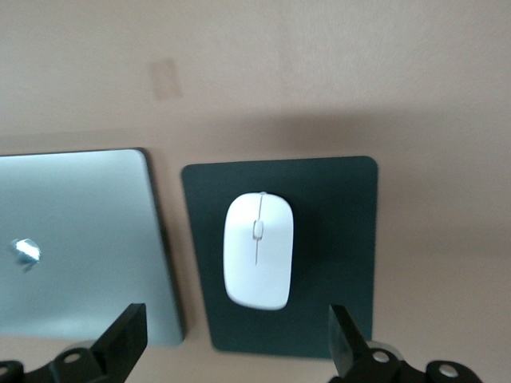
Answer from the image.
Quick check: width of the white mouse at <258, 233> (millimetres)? Something like 56 millimetres.
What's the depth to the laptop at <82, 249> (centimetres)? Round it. Depth: 30 centimetres.
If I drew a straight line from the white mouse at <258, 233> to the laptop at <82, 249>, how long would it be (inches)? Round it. ~7 inches
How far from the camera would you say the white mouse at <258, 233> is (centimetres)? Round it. It's about 25 centimetres away.
